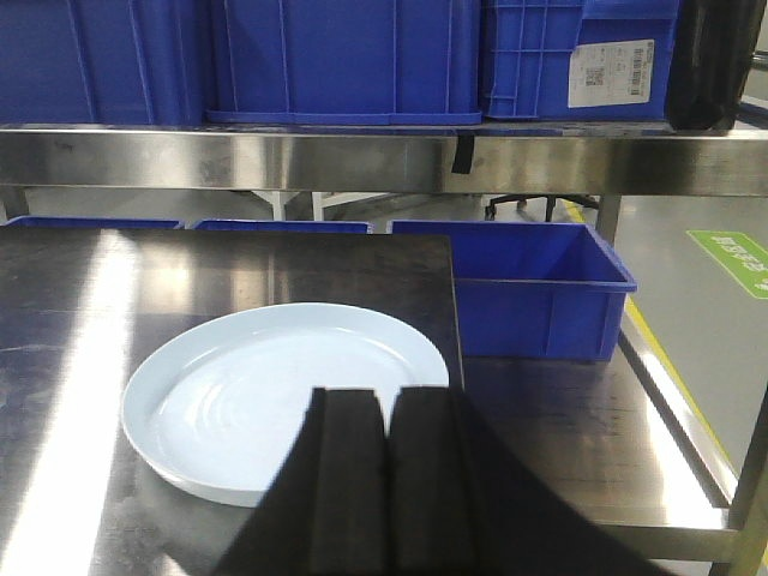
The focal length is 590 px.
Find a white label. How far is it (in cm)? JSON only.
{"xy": [610, 72], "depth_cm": 73.0}
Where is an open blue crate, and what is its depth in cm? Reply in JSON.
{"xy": [540, 288], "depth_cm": 109.7}
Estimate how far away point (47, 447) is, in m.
0.326
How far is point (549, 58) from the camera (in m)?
0.725
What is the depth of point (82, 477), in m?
0.305
